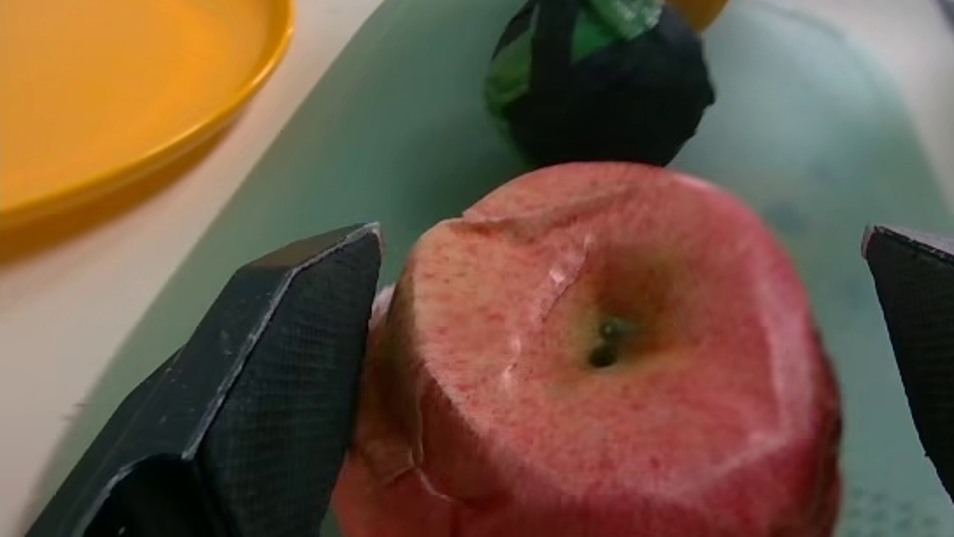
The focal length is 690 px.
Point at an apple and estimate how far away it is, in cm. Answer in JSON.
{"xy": [597, 451], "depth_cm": 7.5}
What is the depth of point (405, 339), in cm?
8.6
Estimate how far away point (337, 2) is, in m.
0.283
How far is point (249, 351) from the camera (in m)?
0.063
